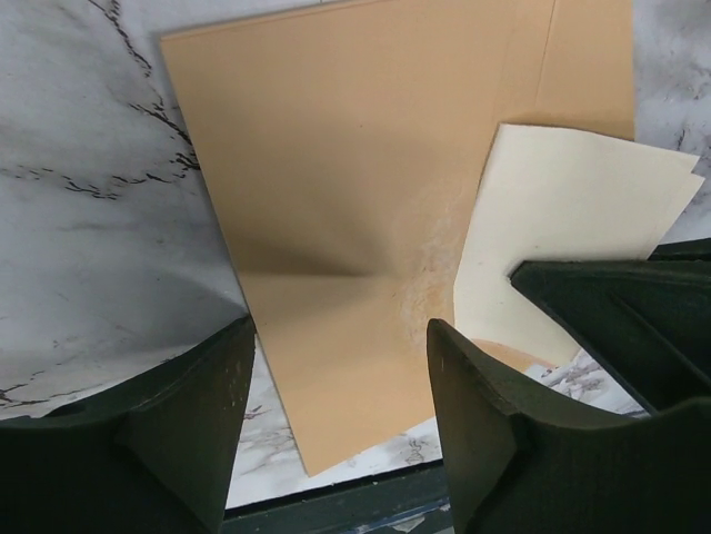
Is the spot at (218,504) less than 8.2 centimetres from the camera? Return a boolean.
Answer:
false
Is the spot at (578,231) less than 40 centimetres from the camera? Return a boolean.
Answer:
true
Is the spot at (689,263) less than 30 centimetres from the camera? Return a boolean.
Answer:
true
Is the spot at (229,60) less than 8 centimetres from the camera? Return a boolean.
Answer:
false
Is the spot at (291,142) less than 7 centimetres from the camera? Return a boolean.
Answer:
false
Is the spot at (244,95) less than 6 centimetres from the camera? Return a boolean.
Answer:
false
